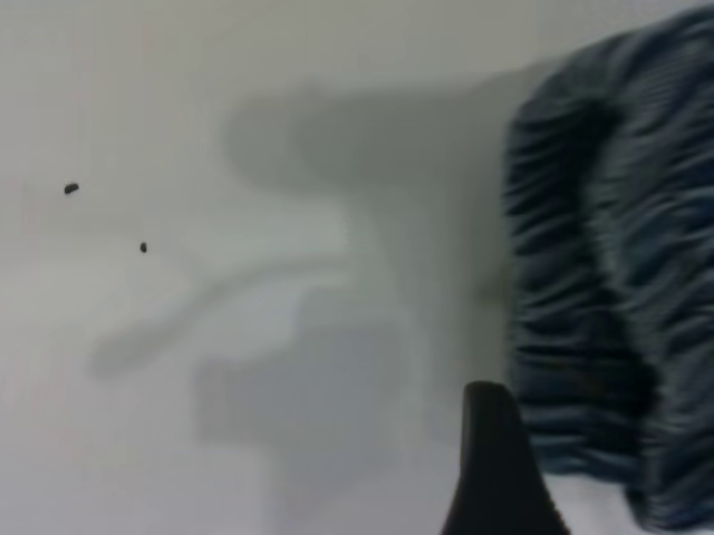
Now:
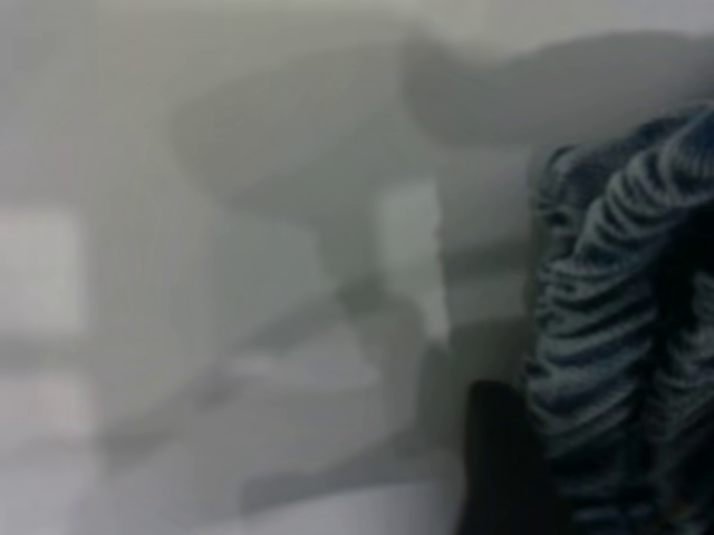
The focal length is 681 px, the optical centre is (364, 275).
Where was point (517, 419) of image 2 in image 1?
on the gripper
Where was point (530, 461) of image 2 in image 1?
on the gripper
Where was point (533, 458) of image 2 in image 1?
on the gripper
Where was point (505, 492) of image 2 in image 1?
on the gripper
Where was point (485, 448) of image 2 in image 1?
on the gripper
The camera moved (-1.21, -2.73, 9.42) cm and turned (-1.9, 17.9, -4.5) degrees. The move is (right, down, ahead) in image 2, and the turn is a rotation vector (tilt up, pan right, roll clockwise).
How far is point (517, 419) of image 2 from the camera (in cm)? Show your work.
Same point in image 1: it moves with the camera, so can't triangulate
Estimated depth: about 11.0 cm
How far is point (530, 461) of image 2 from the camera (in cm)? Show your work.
Same point in image 1: it moves with the camera, so can't triangulate
Estimated depth: about 9.8 cm
